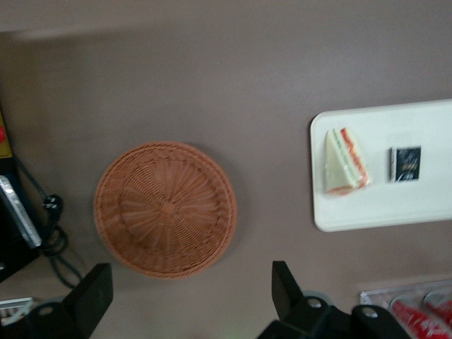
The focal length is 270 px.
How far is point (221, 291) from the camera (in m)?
0.657
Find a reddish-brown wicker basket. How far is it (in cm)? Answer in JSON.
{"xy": [167, 209], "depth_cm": 60.5}
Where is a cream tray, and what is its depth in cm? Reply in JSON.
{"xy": [395, 209], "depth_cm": 63.0}
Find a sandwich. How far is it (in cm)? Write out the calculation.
Position in the image: (344, 161)
Edge pixels: (347, 128), (347, 193)
Apparent span = 193 - 128 = 65 px
Actual span ≈ 14.1 cm
Distance from the camera = focal length * actual span / apparent span = 270 * 14.1 / 65 = 58.6 cm
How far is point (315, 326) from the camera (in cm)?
8.8
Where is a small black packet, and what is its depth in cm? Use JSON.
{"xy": [405, 164], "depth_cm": 59.0}
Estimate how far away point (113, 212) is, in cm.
58.9
